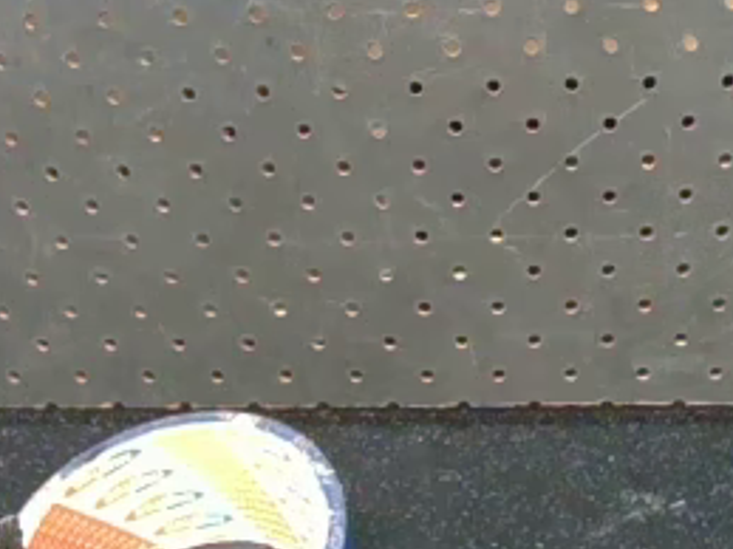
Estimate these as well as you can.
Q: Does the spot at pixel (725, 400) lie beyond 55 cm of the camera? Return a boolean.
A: false
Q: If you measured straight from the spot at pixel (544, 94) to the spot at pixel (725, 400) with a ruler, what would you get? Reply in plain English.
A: Roughly 13 cm in a straight line.
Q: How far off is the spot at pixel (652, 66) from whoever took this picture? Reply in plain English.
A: Maybe 28 cm.
